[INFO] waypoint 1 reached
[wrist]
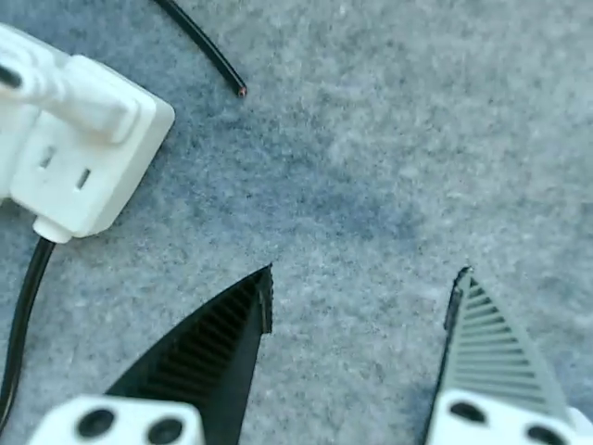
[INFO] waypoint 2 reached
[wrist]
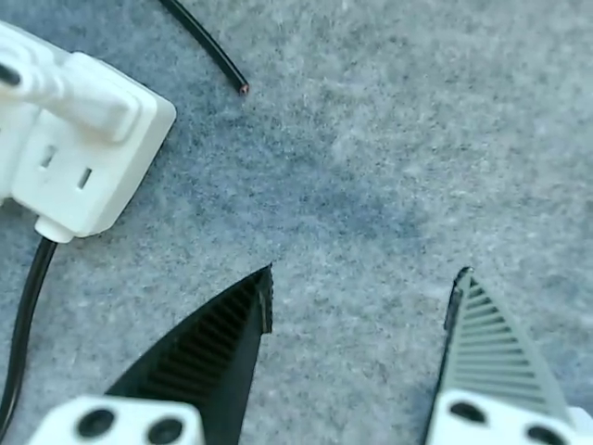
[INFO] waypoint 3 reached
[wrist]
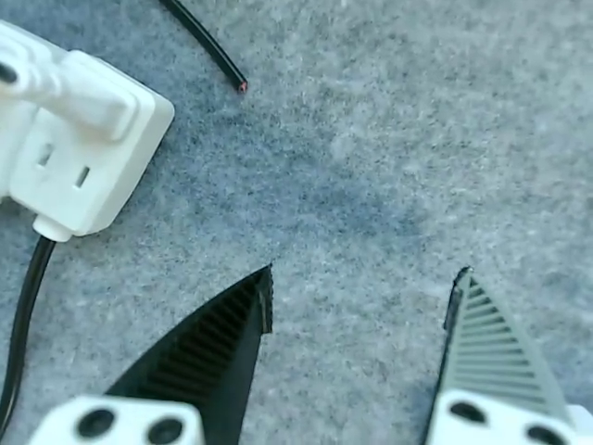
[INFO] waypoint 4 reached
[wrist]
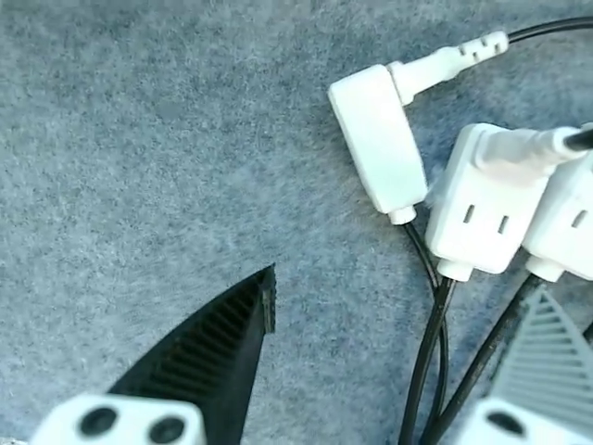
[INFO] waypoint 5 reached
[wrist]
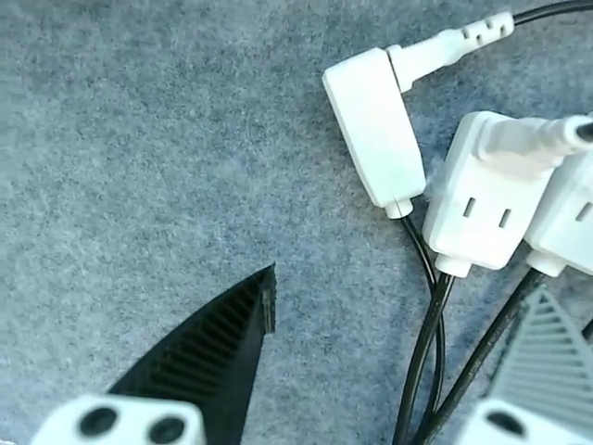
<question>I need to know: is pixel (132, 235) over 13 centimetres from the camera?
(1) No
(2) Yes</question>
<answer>(2)</answer>
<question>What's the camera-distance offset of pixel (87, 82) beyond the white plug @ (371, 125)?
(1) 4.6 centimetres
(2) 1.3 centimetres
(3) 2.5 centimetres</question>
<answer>(1)</answer>
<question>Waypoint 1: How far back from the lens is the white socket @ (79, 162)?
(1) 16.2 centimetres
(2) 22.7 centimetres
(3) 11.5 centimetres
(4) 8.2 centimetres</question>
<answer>(1)</answer>
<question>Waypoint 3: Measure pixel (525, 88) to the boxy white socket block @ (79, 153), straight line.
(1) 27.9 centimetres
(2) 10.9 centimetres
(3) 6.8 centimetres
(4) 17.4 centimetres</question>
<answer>(4)</answer>
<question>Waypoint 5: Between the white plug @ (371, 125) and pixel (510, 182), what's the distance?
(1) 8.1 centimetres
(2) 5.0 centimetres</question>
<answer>(2)</answer>
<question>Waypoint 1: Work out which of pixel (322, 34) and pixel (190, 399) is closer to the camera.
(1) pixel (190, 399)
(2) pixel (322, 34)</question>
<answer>(1)</answer>
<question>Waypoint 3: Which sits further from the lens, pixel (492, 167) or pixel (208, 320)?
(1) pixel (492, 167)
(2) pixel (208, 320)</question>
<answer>(1)</answer>
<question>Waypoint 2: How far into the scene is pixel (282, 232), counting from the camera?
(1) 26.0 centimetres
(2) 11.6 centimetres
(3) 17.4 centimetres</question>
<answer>(3)</answer>
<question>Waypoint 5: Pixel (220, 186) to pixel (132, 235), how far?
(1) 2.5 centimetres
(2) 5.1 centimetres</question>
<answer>(2)</answer>
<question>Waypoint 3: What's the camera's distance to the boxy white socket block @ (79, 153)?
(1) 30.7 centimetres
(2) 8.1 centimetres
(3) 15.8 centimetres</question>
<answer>(3)</answer>
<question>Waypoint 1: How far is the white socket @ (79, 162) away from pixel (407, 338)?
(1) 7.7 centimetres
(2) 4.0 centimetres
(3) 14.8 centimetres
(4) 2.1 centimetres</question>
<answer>(3)</answer>
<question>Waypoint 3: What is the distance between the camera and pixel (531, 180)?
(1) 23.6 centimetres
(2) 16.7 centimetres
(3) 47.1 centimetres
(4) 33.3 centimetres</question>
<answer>(2)</answer>
